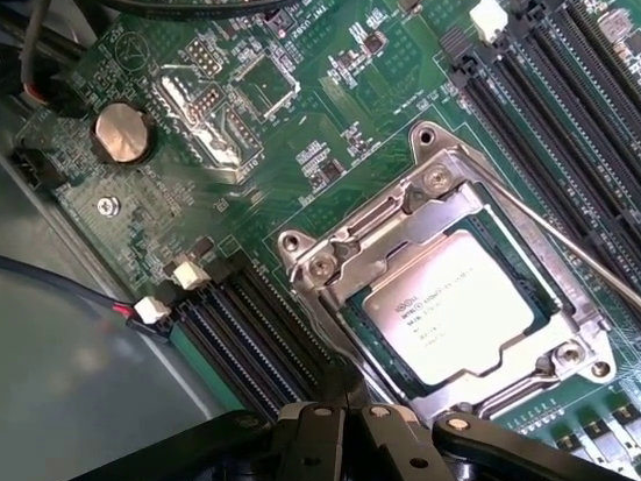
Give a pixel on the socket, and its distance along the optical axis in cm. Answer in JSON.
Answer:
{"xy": [347, 247], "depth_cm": 15.0}

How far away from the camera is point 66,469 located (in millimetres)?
114

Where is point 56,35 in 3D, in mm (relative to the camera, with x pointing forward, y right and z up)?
(167, -98, 76)

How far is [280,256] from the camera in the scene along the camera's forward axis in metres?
0.159

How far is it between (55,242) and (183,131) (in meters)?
0.062

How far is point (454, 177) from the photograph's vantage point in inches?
5.51

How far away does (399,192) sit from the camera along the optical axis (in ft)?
0.472

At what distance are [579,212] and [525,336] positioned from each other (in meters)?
0.041

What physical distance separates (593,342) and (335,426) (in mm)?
95

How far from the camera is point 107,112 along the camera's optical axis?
0.507 ft

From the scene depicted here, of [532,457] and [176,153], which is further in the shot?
[176,153]

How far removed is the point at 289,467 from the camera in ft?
0.274

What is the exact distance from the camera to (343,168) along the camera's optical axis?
5.93 inches

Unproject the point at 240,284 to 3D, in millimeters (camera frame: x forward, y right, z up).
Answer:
(160, -28, -16)

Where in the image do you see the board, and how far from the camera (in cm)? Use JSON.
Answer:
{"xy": [318, 126], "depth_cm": 15.0}

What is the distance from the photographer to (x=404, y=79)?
14.3cm

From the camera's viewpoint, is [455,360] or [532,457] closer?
[532,457]

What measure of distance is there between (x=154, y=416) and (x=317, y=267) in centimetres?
7.4

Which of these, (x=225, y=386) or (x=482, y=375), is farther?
(x=225, y=386)
